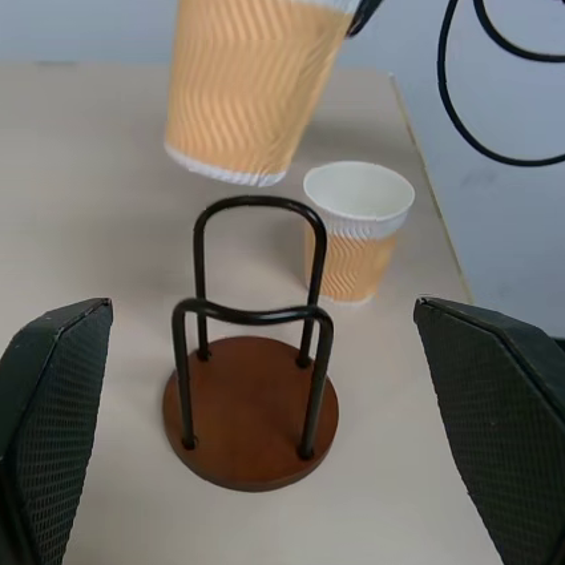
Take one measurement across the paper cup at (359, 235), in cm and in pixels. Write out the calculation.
True span: about 9.9 cm
Endpoints: (359, 162), (359, 302)
Apparent span = 302 - 162 = 140 px
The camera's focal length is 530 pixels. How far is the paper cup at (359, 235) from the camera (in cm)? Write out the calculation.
Distance from the camera = focal length * true span / apparent span = 530 * 9.9 / 140 = 37.5 cm
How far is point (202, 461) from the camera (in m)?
0.282
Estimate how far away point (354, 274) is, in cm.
36.3
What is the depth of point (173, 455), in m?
0.299
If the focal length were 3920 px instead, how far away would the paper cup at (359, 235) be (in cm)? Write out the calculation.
Distance from the camera = focal length * true span / apparent span = 3920 * 9.9 / 140 = 277.2 cm
